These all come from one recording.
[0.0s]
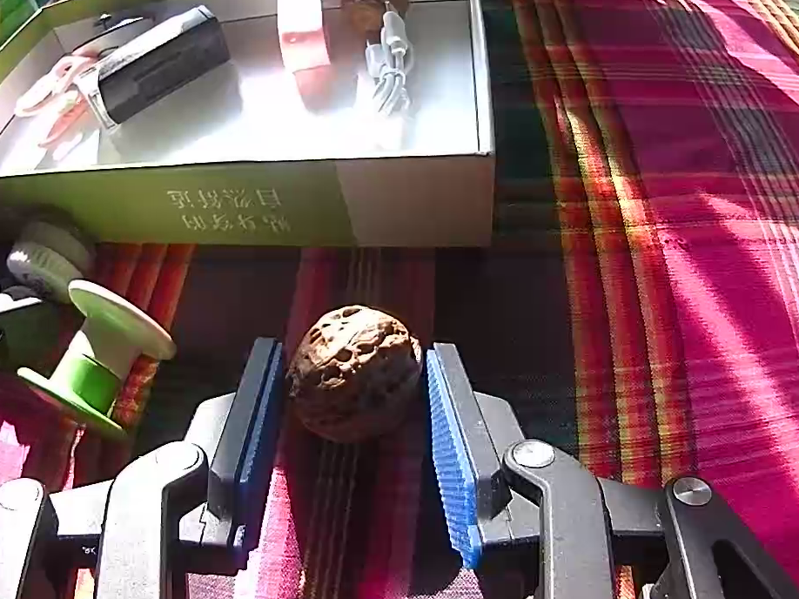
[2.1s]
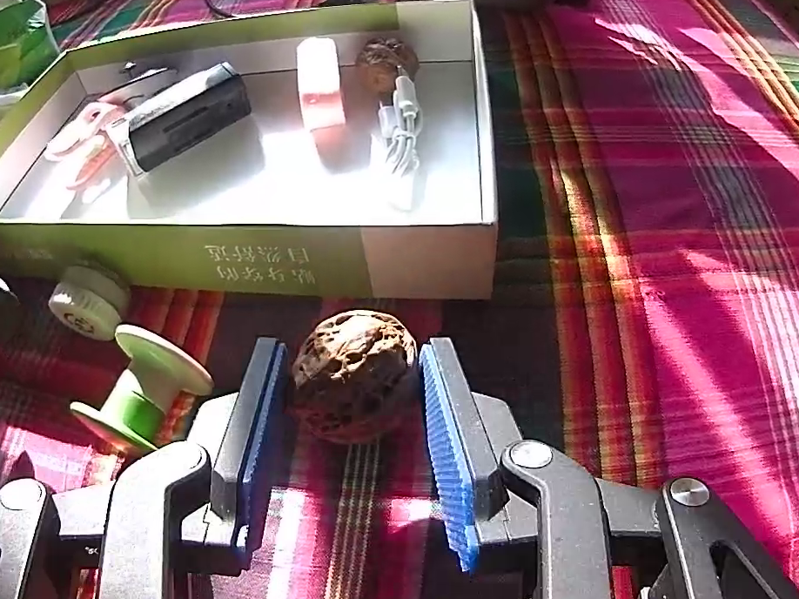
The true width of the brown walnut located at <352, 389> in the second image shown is 1.1 inches.
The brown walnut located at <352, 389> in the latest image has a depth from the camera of 4.2 inches.
